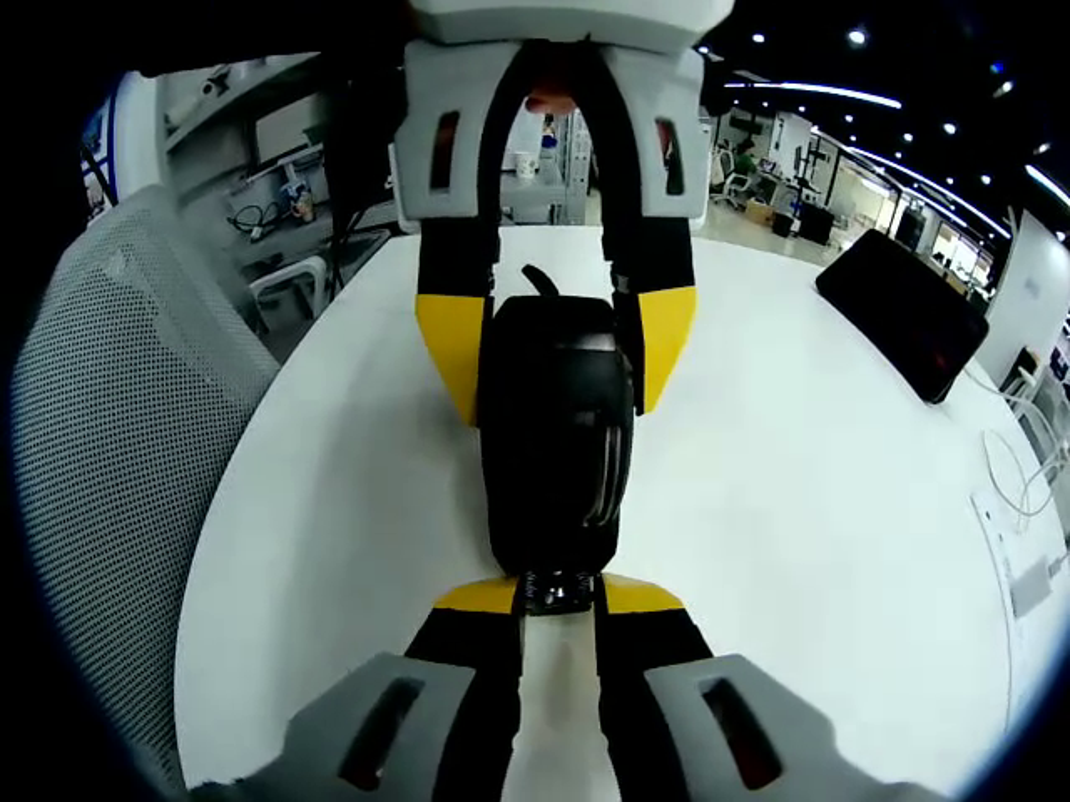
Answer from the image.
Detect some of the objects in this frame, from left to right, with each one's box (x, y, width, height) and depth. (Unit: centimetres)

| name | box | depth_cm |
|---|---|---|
| white chair | [249, 256, 79, 61] | 84.9 |
| white chair | [711, 149, 41, 60] | 356.4 |
| cardboard box | [744, 199, 30, 27] | 324.8 |

